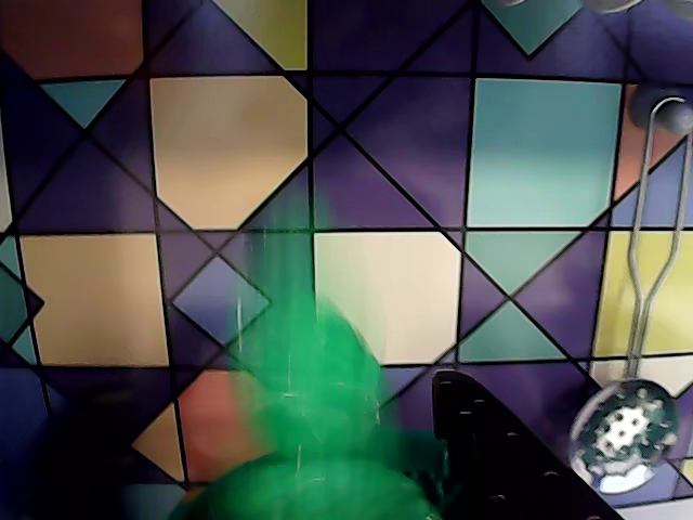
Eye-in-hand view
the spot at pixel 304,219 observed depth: 18.9 centimeters
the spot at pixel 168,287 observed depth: 19.2 centimeters
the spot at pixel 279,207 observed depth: 18.7 centimeters
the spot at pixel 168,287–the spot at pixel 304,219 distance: 4.2 centimeters
